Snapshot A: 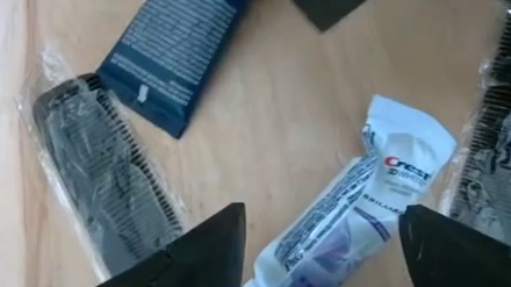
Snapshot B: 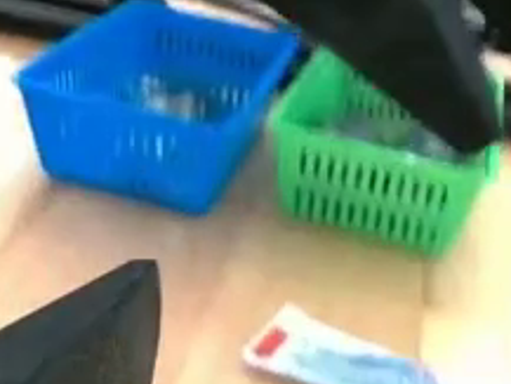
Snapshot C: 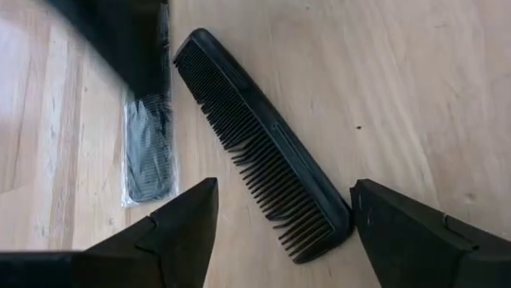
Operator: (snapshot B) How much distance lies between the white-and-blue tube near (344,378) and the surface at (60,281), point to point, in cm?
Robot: Roughly 12.9 cm.
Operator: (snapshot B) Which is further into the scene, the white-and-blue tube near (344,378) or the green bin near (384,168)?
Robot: Looks like the green bin.
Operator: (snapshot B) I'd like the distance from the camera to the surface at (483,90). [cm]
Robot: I'd say 16.4 cm.
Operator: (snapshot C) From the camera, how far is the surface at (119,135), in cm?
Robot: I'd estimate 17.7 cm.
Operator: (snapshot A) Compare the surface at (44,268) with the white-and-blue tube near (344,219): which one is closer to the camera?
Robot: It looks like the white-and-blue tube near (344,219) is nearer.
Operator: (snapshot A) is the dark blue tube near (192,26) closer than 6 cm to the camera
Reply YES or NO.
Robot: NO
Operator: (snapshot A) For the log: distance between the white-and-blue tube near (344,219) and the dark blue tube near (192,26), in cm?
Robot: About 8.8 cm.
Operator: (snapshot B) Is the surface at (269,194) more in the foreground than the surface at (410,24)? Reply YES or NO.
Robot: NO
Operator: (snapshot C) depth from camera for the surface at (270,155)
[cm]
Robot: About 12.4 cm from the camera.
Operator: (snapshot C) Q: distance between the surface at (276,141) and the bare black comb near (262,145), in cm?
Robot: roughly 0.7 cm
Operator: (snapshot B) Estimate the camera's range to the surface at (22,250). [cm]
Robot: 35.3 cm.
